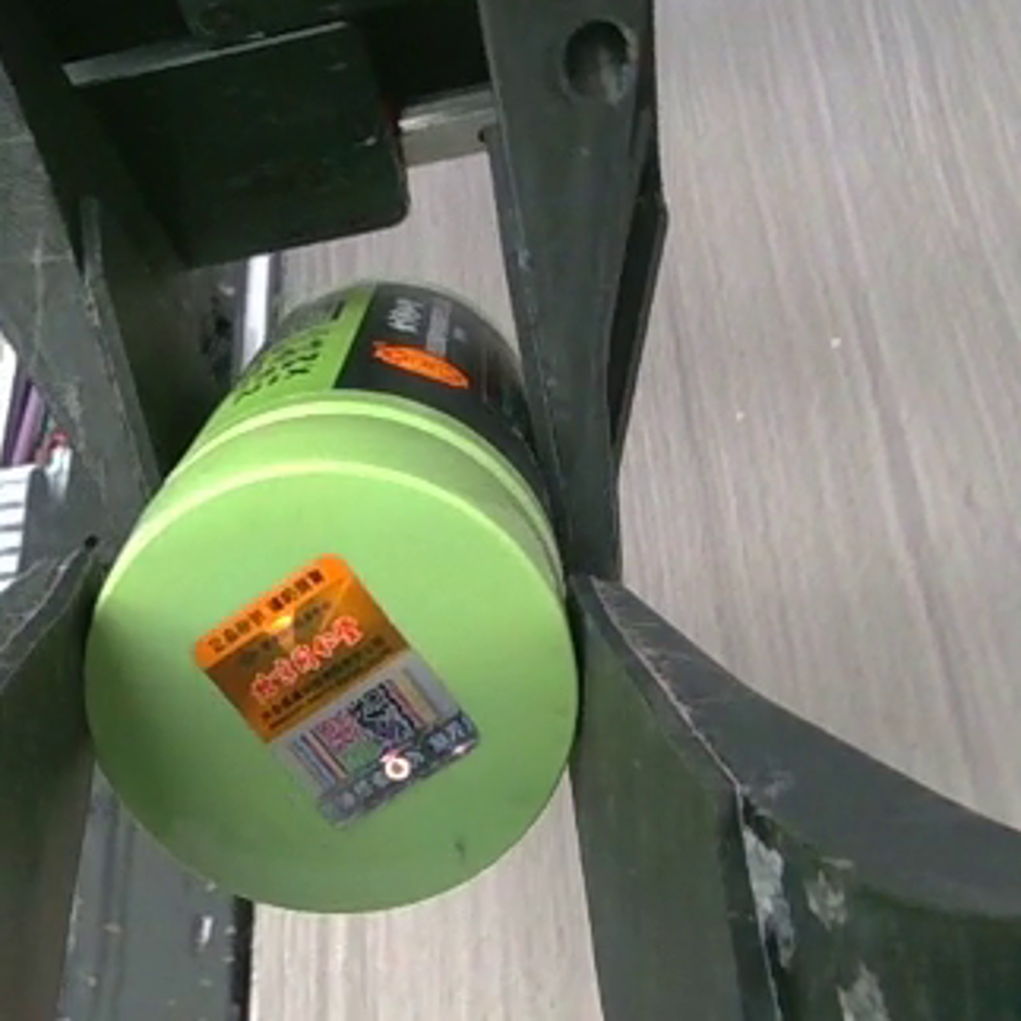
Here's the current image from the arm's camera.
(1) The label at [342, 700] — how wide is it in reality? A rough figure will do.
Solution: Approx. 17 mm
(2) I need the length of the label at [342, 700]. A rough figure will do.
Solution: Approx. 25 mm
